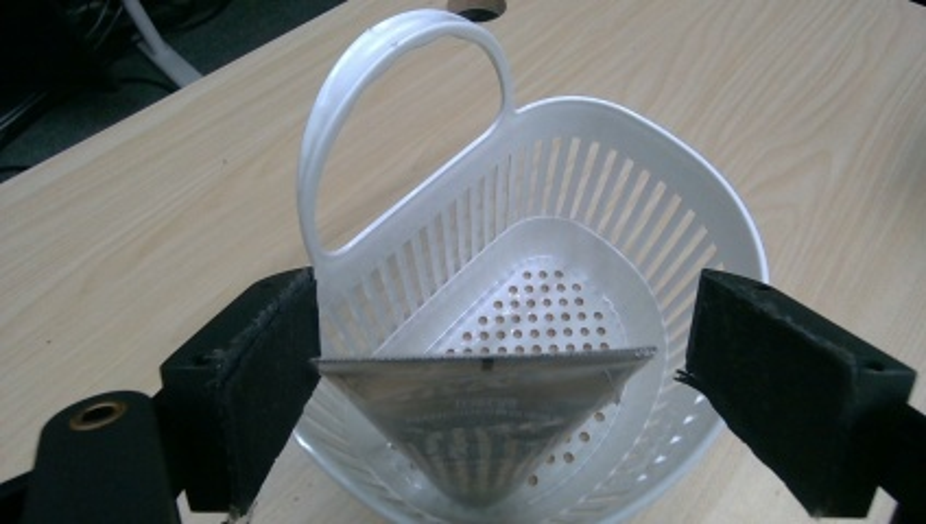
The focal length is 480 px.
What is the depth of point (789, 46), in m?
0.361
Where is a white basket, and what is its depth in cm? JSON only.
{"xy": [538, 254], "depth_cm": 25.8}
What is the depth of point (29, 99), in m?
1.236
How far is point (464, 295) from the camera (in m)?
0.237
